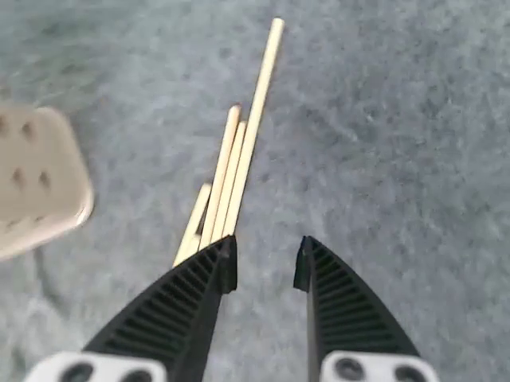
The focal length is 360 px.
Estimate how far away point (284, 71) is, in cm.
18.3
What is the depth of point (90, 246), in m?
0.21
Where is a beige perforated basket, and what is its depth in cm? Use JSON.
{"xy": [46, 195], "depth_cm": 17.5}
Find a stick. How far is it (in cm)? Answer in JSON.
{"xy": [276, 27], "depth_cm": 18.2}
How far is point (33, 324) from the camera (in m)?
0.23
